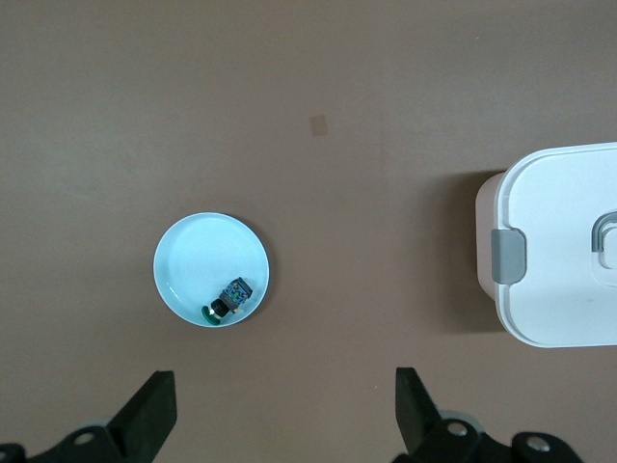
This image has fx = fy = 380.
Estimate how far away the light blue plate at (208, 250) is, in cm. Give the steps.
Physical size ≈ 18.6 cm
Edges: (153, 270), (268, 270)
Size in the image = 268 − 153 = 115 px
Distance from the camera = focal length × physical size ÷ size in the image = 380 × 18.6 ÷ 115 = 61.5 cm
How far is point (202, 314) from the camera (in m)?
0.610
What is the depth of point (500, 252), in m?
0.432
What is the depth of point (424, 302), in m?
0.599
